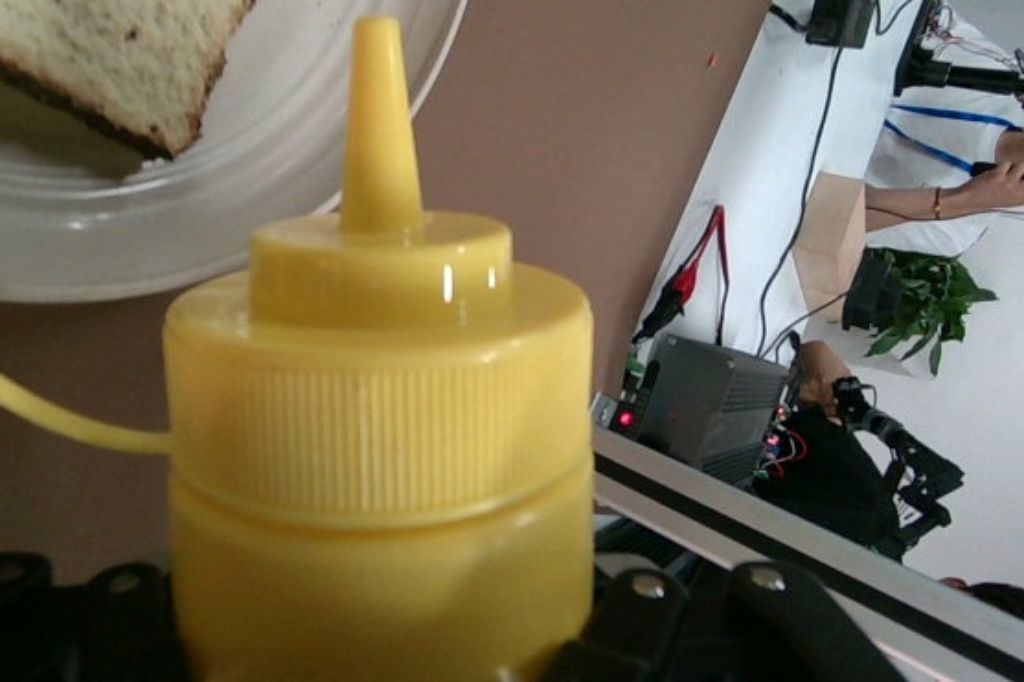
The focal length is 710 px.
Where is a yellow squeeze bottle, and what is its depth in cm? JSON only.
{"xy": [379, 442], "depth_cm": 7.5}
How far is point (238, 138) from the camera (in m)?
0.176
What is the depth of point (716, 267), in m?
0.587
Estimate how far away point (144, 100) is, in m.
0.146
